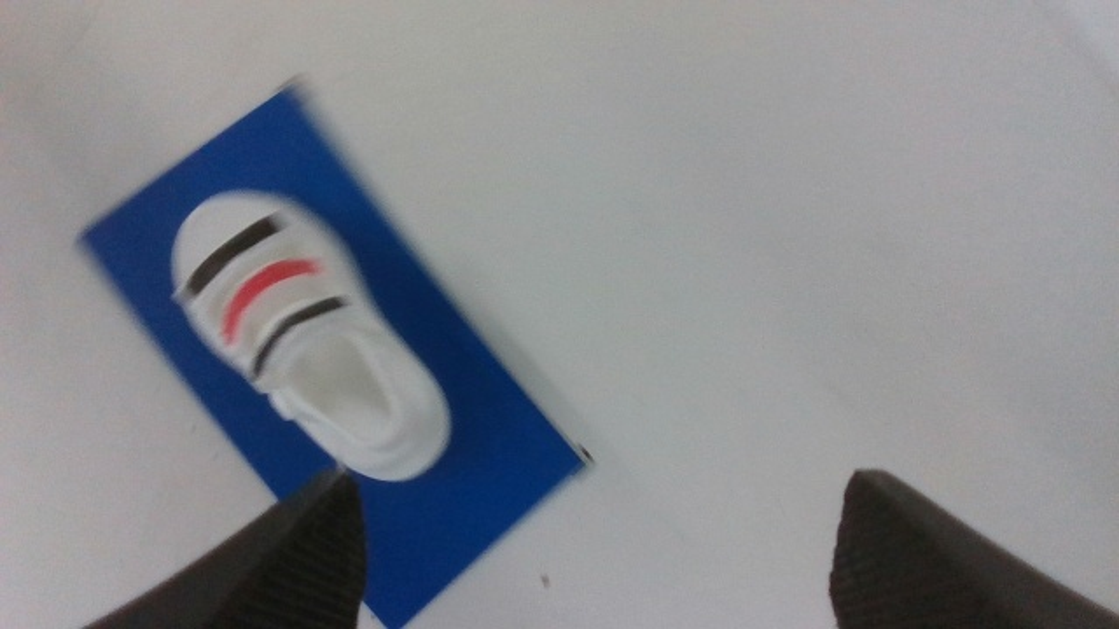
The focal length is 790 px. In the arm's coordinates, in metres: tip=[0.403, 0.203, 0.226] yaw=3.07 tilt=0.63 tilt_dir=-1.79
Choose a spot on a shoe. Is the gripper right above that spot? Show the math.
Shoe: at (270, 287)
Spot straight below the gripper: (523, 535)
Gap right in the picture ≈ -0.091 m
Gap up in the picture ≈ 0.082 m
Picture right, in the arm's axes = (cos(yaw), sin(yaw)) = (cos(3.07), sin(3.07)) = (-0.997, 0.072)
Picture up, in the arm's axes = (-sin(yaw), cos(yaw)) = (-0.072, -0.997)
Move = gap right × picture right + gap up × picture up = -0.091 × (-0.997, 0.072) + 0.082 × (-0.072, -0.997) = (0.085, -0.088) m
Goal = tip + move = (0.403, 0.203) + (0.085, -0.088) = (0.488, 0.115) m
Distance to move = √(0.085² + (-0.088)²) = 0.122 m
Lined up (within 0.02 m)? 0.122 ≥ 0.02, so no
